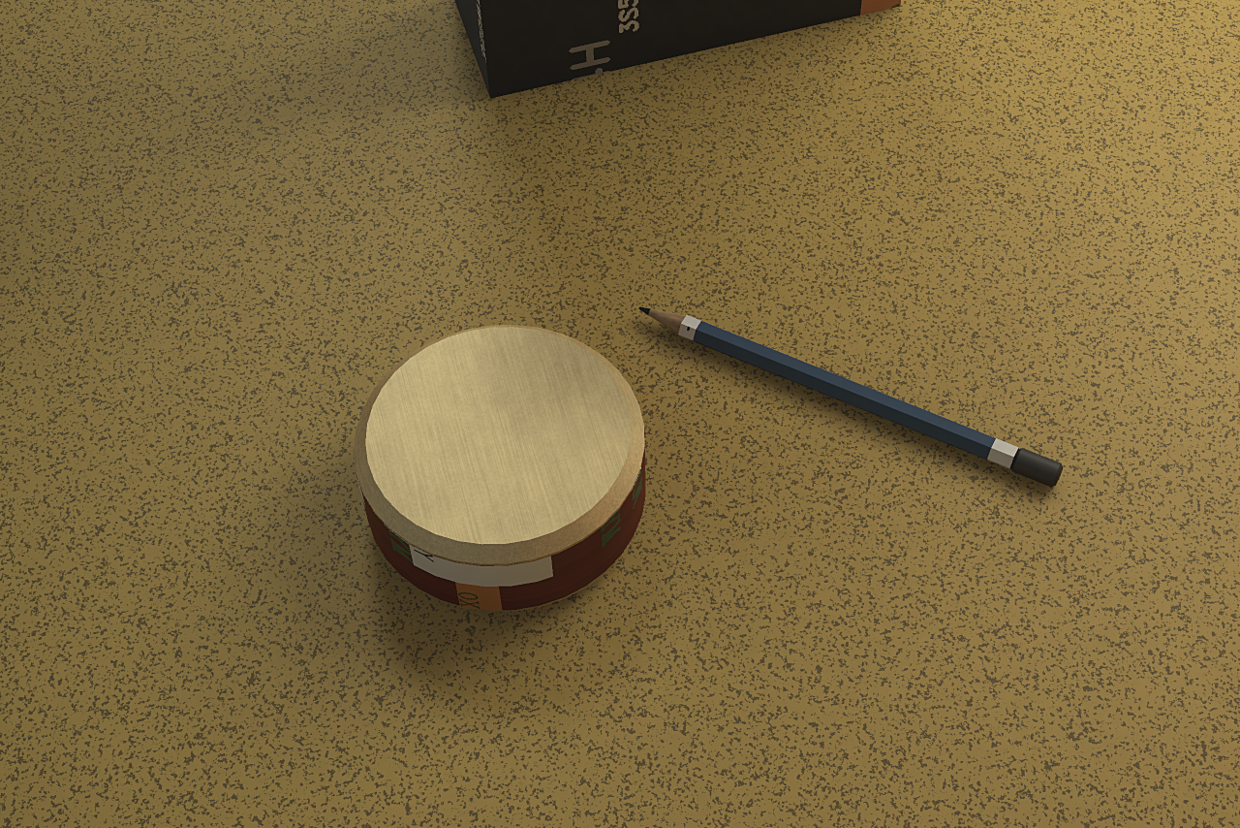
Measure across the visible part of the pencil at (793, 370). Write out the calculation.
Real size ≈ 14.4 cm
Edges: (638, 308), (1059, 476)
Size in the image = √((1059 - 638)² + (476 - 308)²) = 453 px
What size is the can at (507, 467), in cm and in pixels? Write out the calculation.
Real size ≈ 8.3 cm
Edges: (356, 471), (644, 465)
Size in the image = √((644 - 356)² + (471 - 465)²) = 288 px
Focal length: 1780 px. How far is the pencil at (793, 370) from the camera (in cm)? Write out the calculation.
Depth = focal length × real size / size in the image = 1780 × 14.4 / 453 = 56.6 cm
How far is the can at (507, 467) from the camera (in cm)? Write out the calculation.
Depth = focal length × real size / size in the image = 1780 × 8.3 / 288 = 51.3 cm
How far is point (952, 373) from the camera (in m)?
0.567
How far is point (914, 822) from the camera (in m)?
0.480
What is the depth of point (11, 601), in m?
0.526
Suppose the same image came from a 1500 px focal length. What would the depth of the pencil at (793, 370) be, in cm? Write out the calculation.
Depth = focal length × real size / size in the image = 1500 × 14.4 / 453 = 47.7 cm
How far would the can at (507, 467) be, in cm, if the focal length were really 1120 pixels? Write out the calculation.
Depth = focal length × real size / size in the image = 1120 × 8.3 / 288 = 32.3 cm
